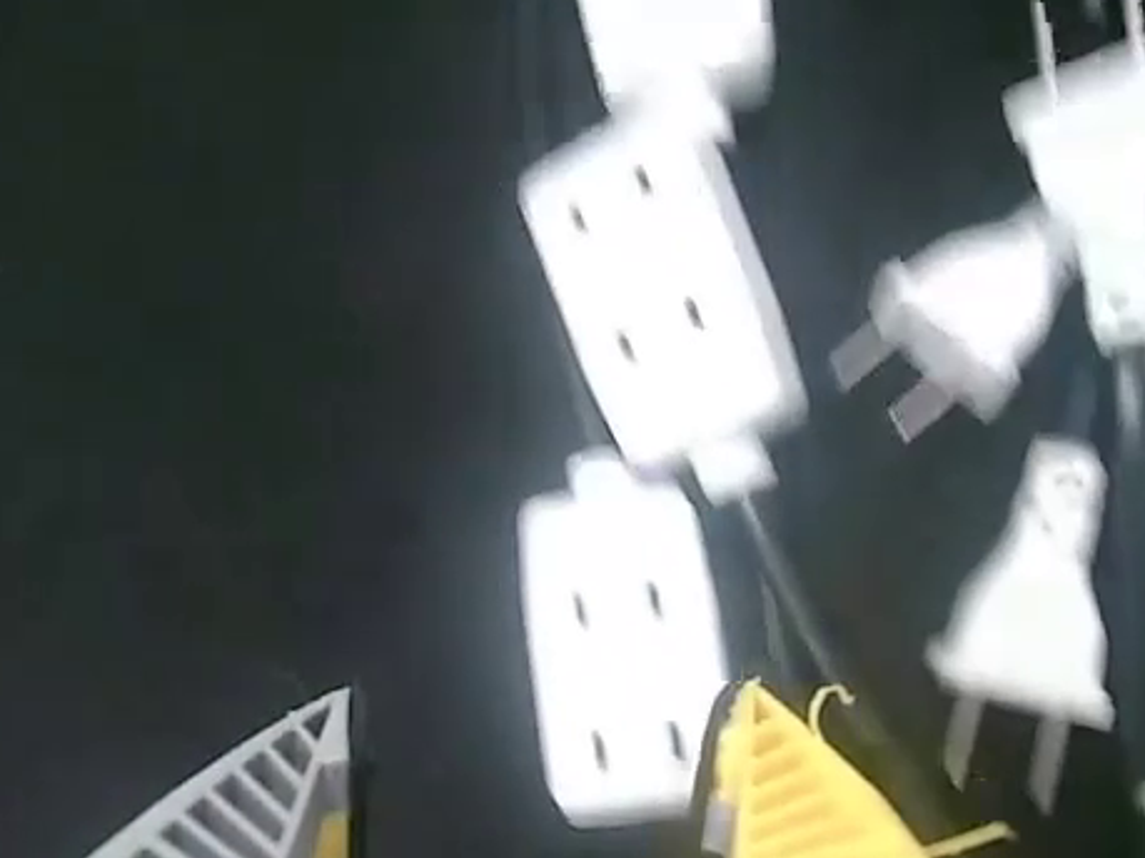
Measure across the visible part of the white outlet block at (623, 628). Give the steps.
Physical span: about 5.9 cm
Edges: (603, 455), (646, 819)
Span in the image = sqrt((646 - 603)^2 + (819 - 455)^2) = 367 px
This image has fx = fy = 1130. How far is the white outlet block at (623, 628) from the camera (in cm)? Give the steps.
Distance from the camera = focal length * physical span / span in the image = 1130 * 5.9 / 367 = 18.2 cm
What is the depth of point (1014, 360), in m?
0.17
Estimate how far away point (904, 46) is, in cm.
18.8
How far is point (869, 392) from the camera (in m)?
0.18
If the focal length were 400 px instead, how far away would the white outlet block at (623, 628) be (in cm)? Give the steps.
Distance from the camera = focal length * physical span / span in the image = 400 * 5.9 / 367 = 6.4 cm
